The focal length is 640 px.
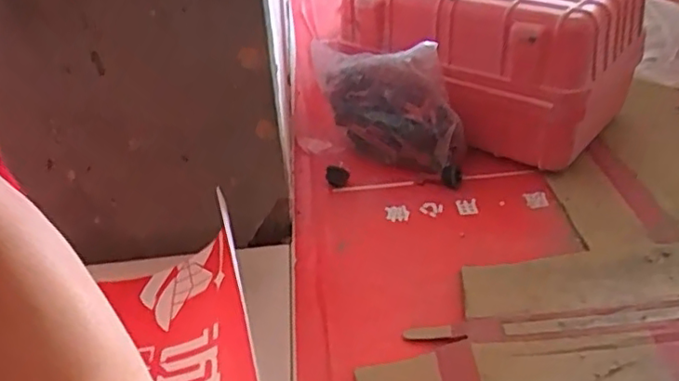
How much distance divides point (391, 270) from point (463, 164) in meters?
0.19

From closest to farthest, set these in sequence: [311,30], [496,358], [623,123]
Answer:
[496,358] < [623,123] < [311,30]

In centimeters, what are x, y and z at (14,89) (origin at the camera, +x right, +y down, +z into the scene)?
(-29.8, -9.2, 58.2)

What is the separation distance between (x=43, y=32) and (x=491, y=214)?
0.49 m

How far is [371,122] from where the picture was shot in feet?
2.59

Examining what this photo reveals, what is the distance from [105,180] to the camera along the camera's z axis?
64.4cm

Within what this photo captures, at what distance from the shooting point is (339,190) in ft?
2.63

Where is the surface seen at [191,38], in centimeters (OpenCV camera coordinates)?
(-13.4, -13.8, 57.5)

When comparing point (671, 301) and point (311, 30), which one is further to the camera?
point (311, 30)

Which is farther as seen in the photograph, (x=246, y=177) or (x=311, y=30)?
(x=311, y=30)

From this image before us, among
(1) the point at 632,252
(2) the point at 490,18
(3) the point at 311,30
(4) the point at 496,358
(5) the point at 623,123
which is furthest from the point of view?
(3) the point at 311,30

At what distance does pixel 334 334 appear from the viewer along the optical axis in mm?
619

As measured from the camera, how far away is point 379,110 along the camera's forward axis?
781 mm

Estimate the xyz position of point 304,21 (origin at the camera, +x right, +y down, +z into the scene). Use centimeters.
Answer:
(-7.0, -33.9, 127.7)

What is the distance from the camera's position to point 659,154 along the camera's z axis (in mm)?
742

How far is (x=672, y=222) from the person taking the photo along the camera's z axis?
66.8 cm

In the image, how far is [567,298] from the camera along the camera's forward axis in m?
0.59

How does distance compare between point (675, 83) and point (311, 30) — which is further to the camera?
point (311, 30)

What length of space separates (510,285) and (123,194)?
40.2 centimetres

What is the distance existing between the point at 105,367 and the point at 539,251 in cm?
48.7

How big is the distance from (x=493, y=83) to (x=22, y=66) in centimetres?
48.9

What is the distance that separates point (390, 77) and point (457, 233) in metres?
0.20

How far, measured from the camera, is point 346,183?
802mm
